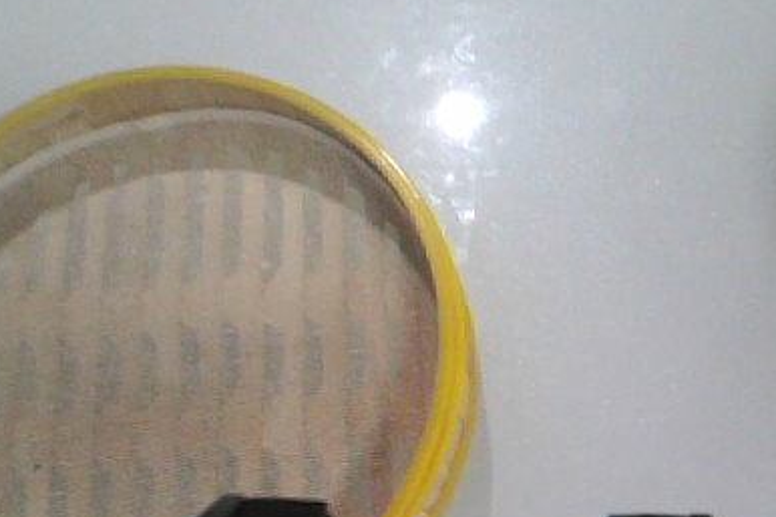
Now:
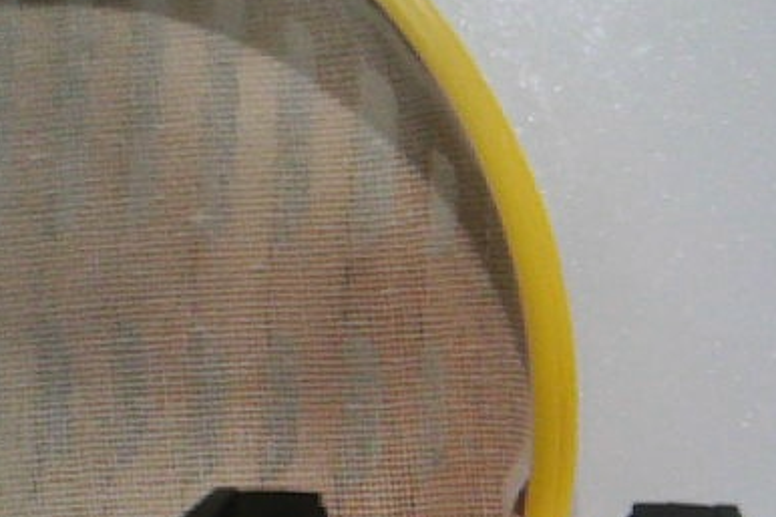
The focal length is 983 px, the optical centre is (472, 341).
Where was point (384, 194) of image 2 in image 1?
[361, 243]
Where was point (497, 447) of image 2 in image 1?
[429, 363]
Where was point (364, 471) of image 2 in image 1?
[360, 385]
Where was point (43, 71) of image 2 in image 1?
[180, 202]
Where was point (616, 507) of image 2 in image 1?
[504, 414]
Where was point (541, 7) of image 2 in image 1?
[439, 157]
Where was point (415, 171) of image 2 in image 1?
[376, 230]
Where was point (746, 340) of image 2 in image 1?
[567, 316]
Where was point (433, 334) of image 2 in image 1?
[391, 310]
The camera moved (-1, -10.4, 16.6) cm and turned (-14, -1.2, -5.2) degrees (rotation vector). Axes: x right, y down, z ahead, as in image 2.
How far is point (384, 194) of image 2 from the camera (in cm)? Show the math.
Match in image 1: (361, 243)
Lens distortion: small
Corrected for the turn = (361, 243) rotated by (14, 1.2, 5.2) degrees = (397, -20)
Disparity in y = -20 - 194 = -214 px
Pixels from centre = -20 - 341 = -361 px
Depth = (focal length · move down - pixels from centre · move ahead) / disparity = (983 · (-10.4) - (-361) · 16.6) / (-214) = (-10223.2 - (-5992.6)) / (-214) = -4230.6 / (-214) = 19.8 cm
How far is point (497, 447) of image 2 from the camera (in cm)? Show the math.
Match in image 1: (429, 363)
Lens distortion: small
Corrected for the turn = (429, 363) rotated by (14, 1.2, 5.2) degrees = (458, 116)
Disparity in y = 116 - 447 = -331 px
Pixels from centre = 116 - 341 = -225 px
Depth = (focal length · move down - pixels from centre · move ahead) / disparity = (983 · (-10.4) - (-225) · 16.6) / (-331) = (-10223.2 - (-3735)) / (-331) = -6488.2 / (-331) = 19.6 cm
